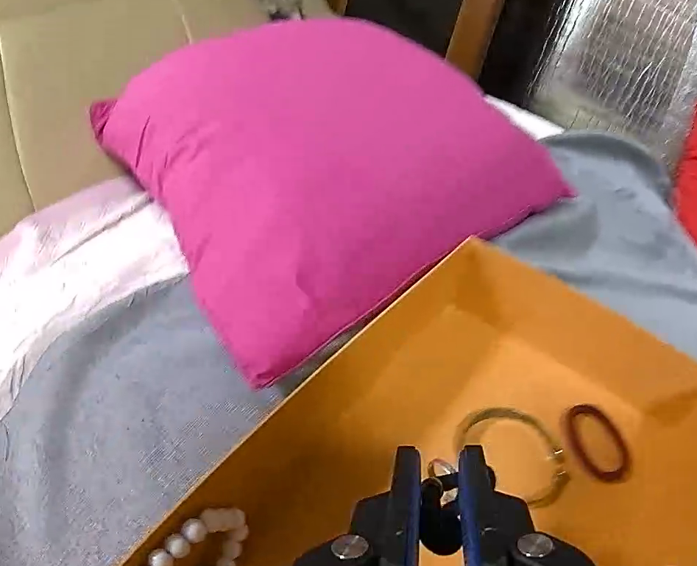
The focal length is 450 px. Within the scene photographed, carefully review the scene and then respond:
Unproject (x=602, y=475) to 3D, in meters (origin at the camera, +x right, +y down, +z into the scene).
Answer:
(0.147, 0.111, 0.216)

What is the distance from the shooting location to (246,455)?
170 millimetres

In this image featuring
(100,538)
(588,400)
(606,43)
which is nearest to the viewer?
(100,538)

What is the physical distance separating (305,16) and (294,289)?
705mm

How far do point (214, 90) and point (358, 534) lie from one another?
1.105 feet

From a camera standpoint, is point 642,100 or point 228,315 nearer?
point 228,315

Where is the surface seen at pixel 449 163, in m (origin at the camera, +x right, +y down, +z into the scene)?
(0.075, -0.094, 0.336)

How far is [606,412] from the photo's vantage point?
26.1 cm

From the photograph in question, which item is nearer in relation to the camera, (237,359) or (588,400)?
(237,359)

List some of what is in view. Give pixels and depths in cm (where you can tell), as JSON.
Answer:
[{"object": "gold bangle", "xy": [507, 453]}, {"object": "dark red ring", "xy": [595, 431]}, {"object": "pale bead bracelet", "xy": [187, 556]}, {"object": "orange box", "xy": [669, 354], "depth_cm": 23.3}, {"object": "black hair tie", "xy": [437, 519]}, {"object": "pink cushion", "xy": [316, 177], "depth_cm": 28.1}]

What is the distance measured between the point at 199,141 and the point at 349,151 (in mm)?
107

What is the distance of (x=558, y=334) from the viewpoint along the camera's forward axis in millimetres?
284

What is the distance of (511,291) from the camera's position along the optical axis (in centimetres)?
29.5

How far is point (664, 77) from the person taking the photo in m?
0.75

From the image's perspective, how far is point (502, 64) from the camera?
37.65 inches

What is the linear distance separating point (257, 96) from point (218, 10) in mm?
373

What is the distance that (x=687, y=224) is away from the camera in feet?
2.16

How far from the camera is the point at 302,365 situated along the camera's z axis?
0.25 m
